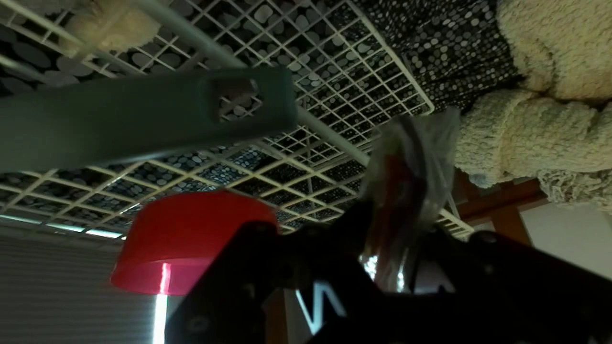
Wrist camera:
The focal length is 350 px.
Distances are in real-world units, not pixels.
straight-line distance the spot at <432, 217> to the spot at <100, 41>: 26.9 centimeters
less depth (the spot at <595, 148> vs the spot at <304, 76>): The spot at <304, 76>
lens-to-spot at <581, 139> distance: 59.0 centimeters
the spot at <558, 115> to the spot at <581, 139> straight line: 5.3 centimeters
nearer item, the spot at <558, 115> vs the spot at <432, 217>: The spot at <432, 217>
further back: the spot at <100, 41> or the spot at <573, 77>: The spot at <573, 77>
